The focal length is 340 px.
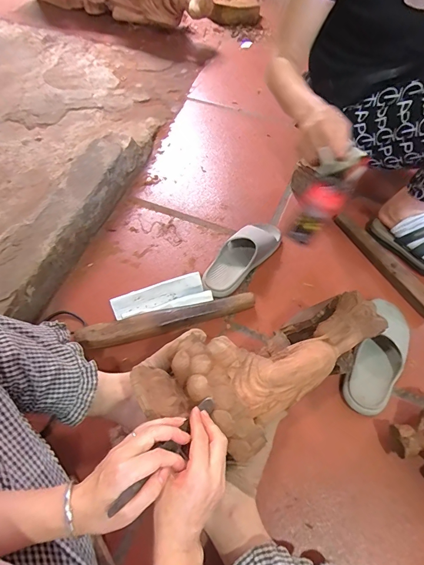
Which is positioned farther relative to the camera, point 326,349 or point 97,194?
point 97,194

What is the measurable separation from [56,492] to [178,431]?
0.15 metres

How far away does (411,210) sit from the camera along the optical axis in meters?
0.82

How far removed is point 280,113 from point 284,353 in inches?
35.94

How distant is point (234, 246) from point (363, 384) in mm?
414

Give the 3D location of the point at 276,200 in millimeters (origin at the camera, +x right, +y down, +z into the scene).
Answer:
(185, -236, 970)

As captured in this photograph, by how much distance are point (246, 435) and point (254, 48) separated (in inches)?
64.65

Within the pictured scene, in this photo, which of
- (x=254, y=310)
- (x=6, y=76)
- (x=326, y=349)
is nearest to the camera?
(x=326, y=349)

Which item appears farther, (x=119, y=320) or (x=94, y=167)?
(x=94, y=167)

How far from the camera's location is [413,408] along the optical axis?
660 millimetres

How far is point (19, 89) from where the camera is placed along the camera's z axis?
3.906 ft

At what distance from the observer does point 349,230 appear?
2.809 ft

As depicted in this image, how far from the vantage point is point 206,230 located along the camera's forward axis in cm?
91.3

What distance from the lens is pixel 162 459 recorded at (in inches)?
14.74

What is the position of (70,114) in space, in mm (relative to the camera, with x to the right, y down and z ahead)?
(-473, -561, 1134)

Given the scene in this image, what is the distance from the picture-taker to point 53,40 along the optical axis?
1476 millimetres

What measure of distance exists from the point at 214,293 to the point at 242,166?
48.5cm

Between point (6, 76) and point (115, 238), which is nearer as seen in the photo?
point (115, 238)

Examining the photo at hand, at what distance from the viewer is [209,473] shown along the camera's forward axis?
373 mm

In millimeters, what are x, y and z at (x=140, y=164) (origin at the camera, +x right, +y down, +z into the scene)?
(-221, -365, 1049)

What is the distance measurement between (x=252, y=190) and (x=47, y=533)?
35.06 inches

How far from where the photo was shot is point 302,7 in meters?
0.65

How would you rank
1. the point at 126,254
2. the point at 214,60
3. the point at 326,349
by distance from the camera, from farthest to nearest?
the point at 214,60
the point at 126,254
the point at 326,349
